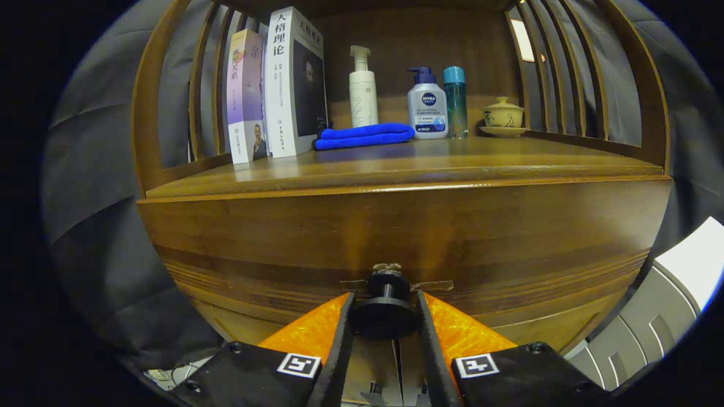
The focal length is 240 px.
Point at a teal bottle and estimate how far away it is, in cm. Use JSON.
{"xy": [455, 99], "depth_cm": 34.7}
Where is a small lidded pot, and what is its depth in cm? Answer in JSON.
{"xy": [503, 116], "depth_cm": 35.0}
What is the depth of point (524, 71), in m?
0.367
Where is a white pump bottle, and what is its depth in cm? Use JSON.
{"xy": [363, 88], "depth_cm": 33.5}
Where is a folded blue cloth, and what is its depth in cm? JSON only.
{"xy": [364, 136], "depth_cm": 31.0}
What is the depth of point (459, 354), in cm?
7.4
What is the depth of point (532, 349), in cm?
6.0
